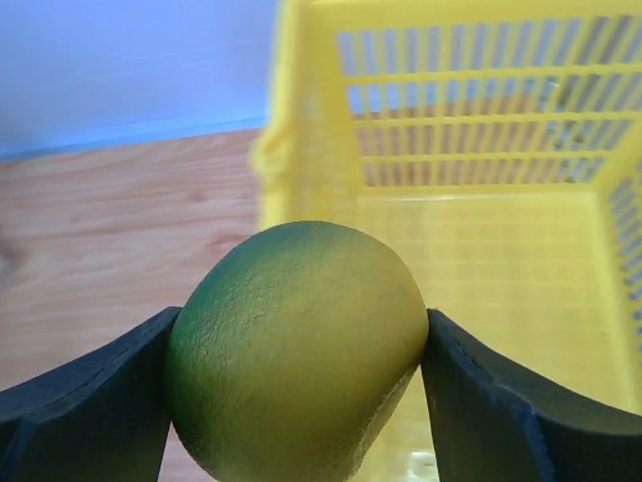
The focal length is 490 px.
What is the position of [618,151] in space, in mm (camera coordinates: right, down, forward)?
(269, -81, 434)

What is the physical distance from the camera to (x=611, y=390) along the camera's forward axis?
0.412 m

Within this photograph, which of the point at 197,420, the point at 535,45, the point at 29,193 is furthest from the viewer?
the point at 29,193

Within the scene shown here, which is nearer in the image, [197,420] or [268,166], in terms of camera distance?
[197,420]

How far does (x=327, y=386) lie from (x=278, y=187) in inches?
7.04

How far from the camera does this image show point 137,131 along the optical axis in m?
0.604

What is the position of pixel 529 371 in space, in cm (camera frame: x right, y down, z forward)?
(4.2, 2.6, 9.5)

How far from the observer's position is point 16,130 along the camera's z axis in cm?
59.3

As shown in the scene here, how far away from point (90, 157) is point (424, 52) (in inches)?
17.12

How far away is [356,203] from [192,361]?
1.350 feet

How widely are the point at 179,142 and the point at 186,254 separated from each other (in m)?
0.151

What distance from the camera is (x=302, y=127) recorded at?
0.314 metres

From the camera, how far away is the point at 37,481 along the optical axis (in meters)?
0.069

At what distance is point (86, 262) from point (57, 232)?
5.9 centimetres

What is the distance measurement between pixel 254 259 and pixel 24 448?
0.062 meters

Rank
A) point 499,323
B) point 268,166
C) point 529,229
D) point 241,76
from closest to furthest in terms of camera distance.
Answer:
point 268,166
point 499,323
point 529,229
point 241,76

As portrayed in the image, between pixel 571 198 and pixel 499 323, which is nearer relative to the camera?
pixel 499 323

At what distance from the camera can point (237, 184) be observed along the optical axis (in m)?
0.557

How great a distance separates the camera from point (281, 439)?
10.6cm

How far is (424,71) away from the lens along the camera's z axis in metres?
0.376

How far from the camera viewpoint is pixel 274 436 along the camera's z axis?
10.6 centimetres

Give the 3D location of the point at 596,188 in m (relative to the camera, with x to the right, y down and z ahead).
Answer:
(0.275, -0.052, 0.480)
